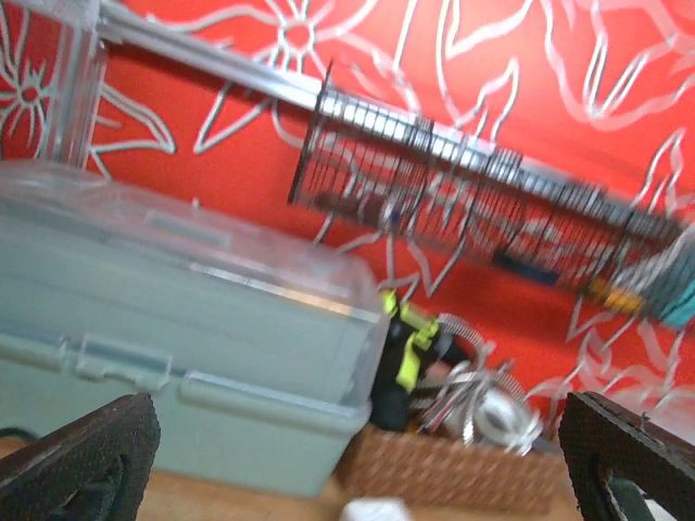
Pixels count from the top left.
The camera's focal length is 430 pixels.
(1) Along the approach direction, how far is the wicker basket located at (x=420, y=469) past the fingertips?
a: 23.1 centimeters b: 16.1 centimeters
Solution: a
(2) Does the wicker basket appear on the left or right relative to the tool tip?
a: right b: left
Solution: a
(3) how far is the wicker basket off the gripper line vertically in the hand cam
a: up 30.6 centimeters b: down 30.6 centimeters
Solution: b
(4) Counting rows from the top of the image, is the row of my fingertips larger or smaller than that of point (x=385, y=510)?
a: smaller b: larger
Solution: a
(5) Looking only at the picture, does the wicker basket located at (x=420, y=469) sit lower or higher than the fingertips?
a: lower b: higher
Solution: a
